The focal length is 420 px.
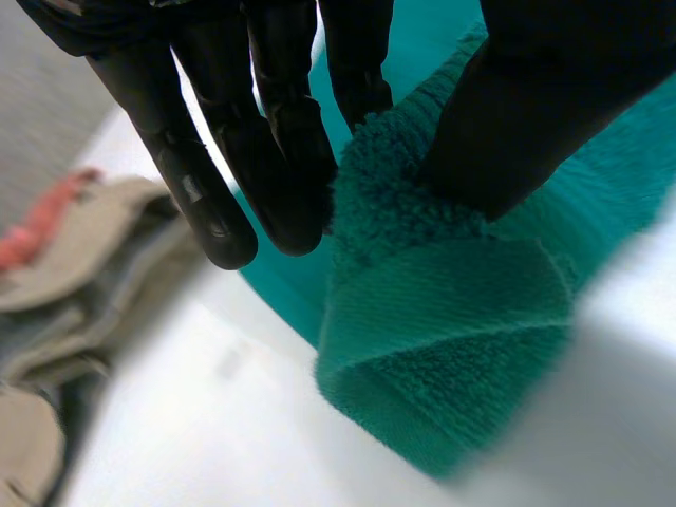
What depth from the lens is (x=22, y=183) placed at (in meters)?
0.630

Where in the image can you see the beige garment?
[74,255]

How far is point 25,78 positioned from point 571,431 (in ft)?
2.484

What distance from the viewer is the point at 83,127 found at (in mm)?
648

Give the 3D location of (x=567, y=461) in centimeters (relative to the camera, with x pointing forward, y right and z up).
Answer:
(17.7, 9.9, -8.8)

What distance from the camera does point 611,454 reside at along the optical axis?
0.566 feet

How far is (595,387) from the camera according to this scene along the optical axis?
0.184m

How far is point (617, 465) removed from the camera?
0.170 m

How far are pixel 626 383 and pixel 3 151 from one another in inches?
30.54

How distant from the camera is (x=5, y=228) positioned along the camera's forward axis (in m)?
0.633

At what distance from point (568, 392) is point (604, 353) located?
0.024m

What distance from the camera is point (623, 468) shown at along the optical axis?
0.555 ft

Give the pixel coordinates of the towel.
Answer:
(444,329)

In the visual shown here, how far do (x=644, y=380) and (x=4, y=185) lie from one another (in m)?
0.789

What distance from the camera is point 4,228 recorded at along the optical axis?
0.632 m

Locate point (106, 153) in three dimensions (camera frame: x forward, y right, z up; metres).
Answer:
(0.560, -0.317, 0.141)
